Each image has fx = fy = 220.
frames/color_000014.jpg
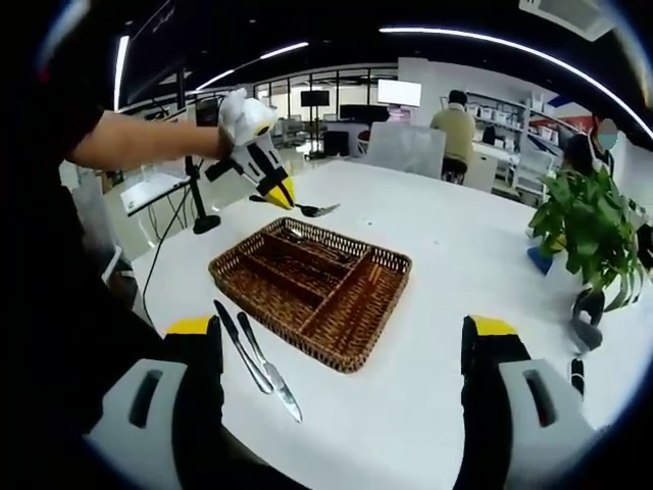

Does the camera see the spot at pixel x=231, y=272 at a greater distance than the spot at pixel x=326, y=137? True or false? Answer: False.
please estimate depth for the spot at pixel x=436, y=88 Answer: 3.791m.
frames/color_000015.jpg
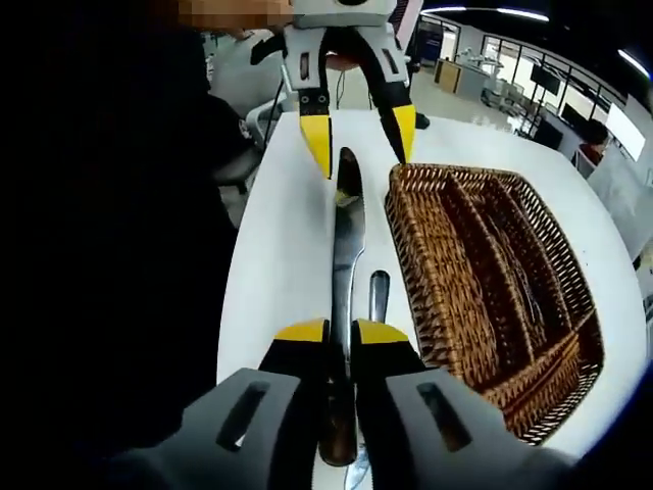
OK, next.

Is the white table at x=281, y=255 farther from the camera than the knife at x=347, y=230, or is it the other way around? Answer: The white table.
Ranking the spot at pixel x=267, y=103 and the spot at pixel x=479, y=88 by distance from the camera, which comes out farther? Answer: The spot at pixel x=479, y=88.
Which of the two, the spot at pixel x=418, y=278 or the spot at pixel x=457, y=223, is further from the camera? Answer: The spot at pixel x=457, y=223.
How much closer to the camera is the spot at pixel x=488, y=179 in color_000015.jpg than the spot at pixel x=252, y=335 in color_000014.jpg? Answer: 0.056m.
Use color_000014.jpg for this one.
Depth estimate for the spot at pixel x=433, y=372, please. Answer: 0.255m.
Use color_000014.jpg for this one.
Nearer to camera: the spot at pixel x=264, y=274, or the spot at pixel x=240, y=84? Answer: The spot at pixel x=264, y=274.
